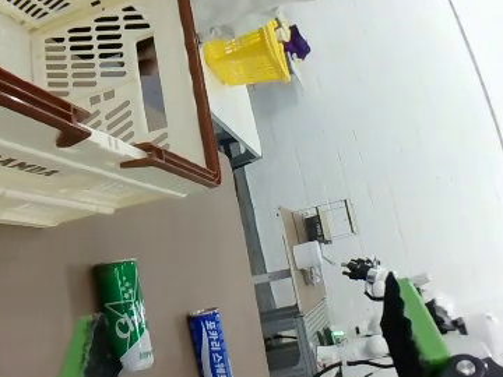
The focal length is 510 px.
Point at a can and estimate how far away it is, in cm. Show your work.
Pixel: (118, 279)
Endpoints: (114, 263), (134, 370)
Span in the image = √((134 - 114)² + (370 - 263)²) = 109 px
Real span ≈ 13.1 cm
Distance from the camera = focal length × real span / span in the image = 510 × 13.1 / 109 = 61.3 cm
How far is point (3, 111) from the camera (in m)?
0.211
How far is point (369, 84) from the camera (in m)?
4.813
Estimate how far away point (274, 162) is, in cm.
512.4
